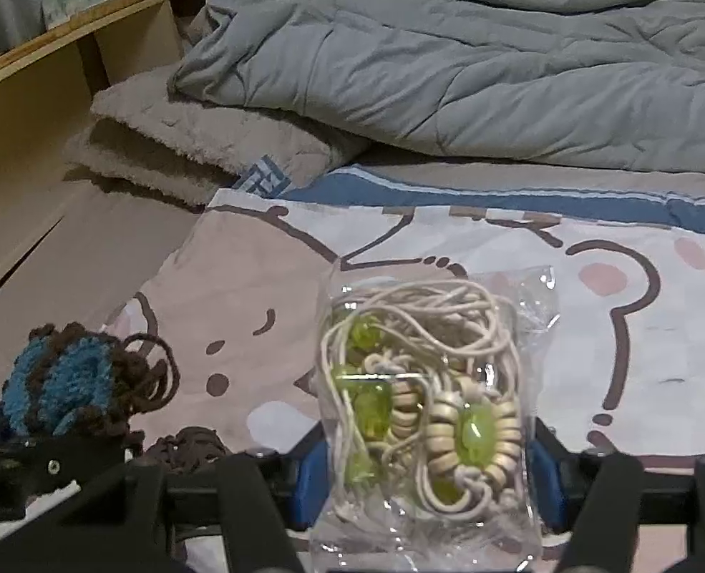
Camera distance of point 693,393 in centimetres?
34.1cm
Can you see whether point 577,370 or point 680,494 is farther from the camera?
point 577,370
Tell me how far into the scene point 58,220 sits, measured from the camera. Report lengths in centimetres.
82.2cm
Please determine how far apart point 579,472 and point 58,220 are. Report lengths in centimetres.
93.3cm
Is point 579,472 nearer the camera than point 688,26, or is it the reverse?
point 579,472
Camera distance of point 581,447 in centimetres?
33.6cm
